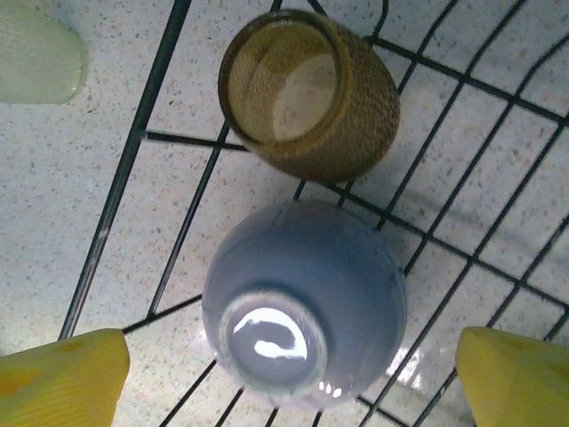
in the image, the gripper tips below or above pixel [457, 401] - above
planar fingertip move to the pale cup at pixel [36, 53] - left 17cm, up 7cm
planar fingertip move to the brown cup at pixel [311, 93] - right 1cm, up 4cm
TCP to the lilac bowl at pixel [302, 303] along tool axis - 4cm
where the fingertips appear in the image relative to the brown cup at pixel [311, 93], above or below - below
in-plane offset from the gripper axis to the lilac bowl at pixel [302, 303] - right 1cm, down 2cm
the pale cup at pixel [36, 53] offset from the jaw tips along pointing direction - 19cm
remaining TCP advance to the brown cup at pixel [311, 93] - 16cm
